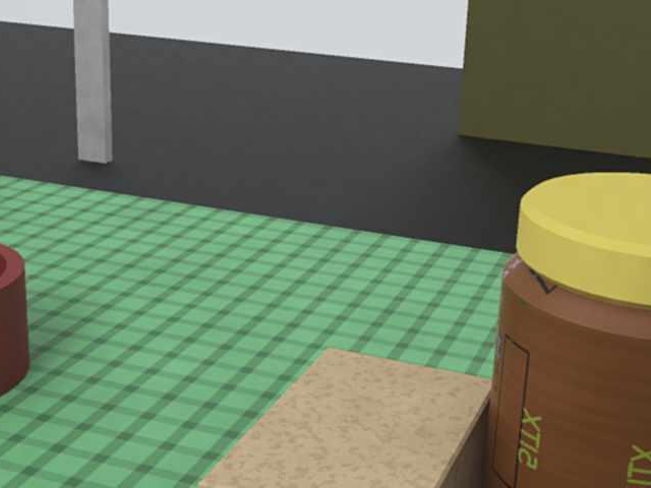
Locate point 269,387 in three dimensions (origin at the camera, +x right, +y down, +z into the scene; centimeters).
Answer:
(-2.5, 6.3, 50.2)

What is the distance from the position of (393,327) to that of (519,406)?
0.964 feet

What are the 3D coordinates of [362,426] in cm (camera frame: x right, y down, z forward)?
(0.9, 4.6, 28.5)

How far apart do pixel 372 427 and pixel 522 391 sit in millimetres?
38

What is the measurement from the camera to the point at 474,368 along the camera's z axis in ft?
1.736

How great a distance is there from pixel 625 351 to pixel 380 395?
72 mm

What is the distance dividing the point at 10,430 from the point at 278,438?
216 mm

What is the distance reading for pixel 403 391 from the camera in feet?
0.997

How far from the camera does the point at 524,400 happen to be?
275mm

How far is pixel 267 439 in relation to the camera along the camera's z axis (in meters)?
0.277

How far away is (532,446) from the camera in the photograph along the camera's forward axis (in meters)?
0.275

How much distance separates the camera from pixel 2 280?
0.481m

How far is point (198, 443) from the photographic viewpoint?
1.488 feet

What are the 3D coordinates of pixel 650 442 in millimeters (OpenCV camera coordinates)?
(73, 45, 258)

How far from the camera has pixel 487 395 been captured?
0.998 ft

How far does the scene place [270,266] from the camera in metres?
0.646
